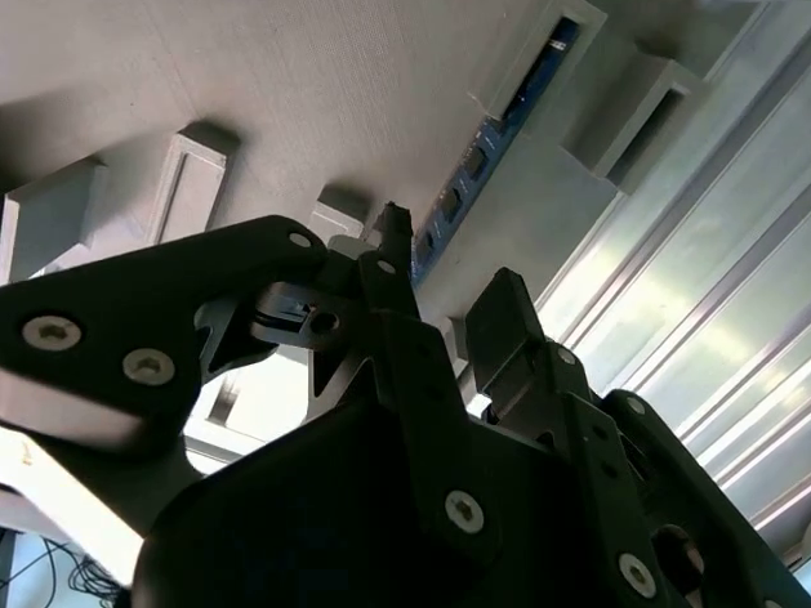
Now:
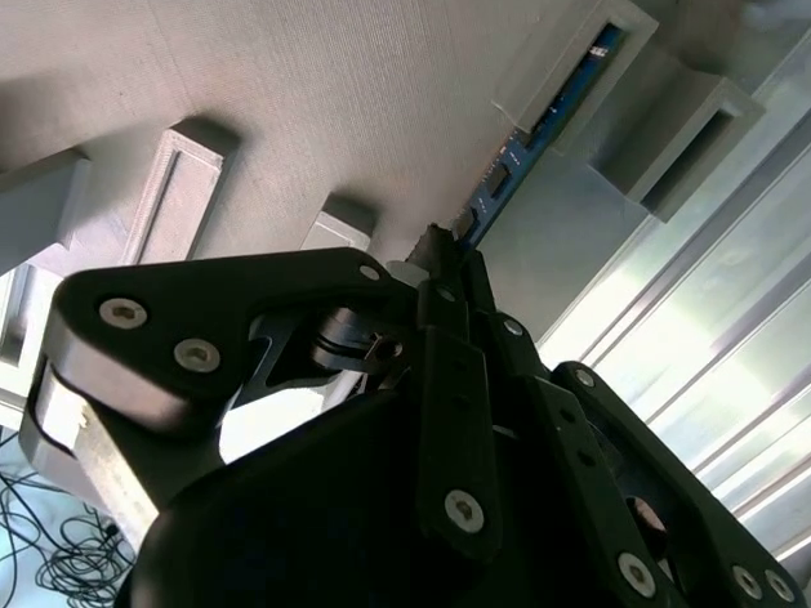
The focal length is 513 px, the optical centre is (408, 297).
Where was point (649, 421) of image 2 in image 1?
[638, 387]
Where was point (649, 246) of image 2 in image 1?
[626, 219]
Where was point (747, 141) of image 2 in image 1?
[708, 116]
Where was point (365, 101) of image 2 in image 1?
[351, 98]
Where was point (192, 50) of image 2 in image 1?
[193, 62]
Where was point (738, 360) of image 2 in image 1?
[718, 322]
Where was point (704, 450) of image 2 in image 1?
[694, 412]
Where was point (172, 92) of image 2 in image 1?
[177, 100]
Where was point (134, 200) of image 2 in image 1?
[149, 200]
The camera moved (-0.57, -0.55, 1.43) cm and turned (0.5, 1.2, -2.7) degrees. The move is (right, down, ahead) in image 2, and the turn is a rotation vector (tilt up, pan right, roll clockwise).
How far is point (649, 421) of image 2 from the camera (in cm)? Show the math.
In image 1: (638, 387)
Lens distortion: small
Corrected for the turn = (638, 387) rotated by (-0.5, -1.2, 2.7) degrees = (621, 401)
Shift in x = 621 − 649 = -28 px
Pixels from centre = 621 − 408 = 213 px
Depth = (focal length × move right − pixels from centre × move ahead) / shift = (513 × (-0.57) − 213 × 1.43) / (-28) = (-292.41 − 304.59) / (-28) = -597 / (-28) = 21.3 cm
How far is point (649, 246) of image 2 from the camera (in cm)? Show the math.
In image 1: (626, 219)
Lens distortion: small
Corrected for the turn = (626, 219) rotated by (-0.5, -1.2, 2.7) degrees = (616, 234)
Shift in x = 616 − 649 = -33 px
Pixels from centre = 616 − 408 = 208 px
Depth = (focal length × move right − pixels from centre × move ahead) / shift = (513 × (-0.57) − 208 × 1.43) / (-33) = (-292.41 − 297.44) / (-33) = -589.85 / (-33) = 17.9 cm
